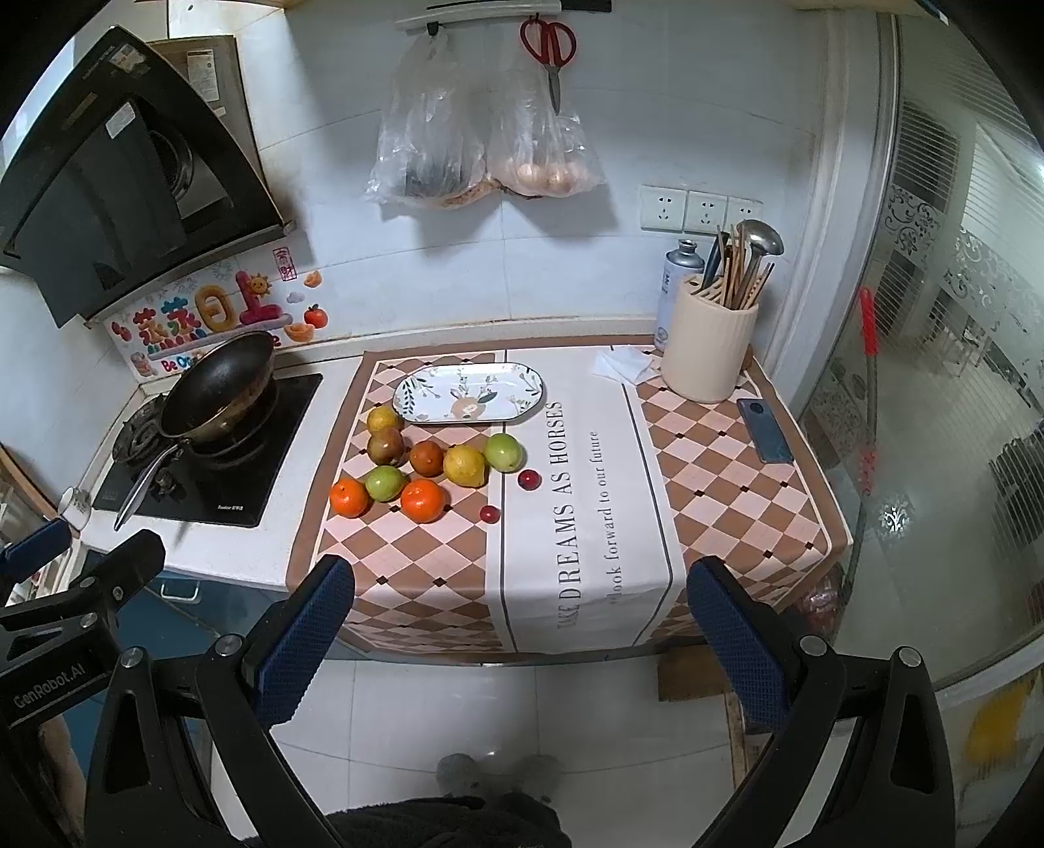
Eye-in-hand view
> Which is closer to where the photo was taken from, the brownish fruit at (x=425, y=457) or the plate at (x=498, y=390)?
It looks like the brownish fruit is nearer.
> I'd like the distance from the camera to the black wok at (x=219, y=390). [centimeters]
About 73.0 centimeters from the camera.
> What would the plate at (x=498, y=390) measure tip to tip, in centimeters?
around 28.1 centimeters
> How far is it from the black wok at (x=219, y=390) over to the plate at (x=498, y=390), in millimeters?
They're about 643 millimeters apart.
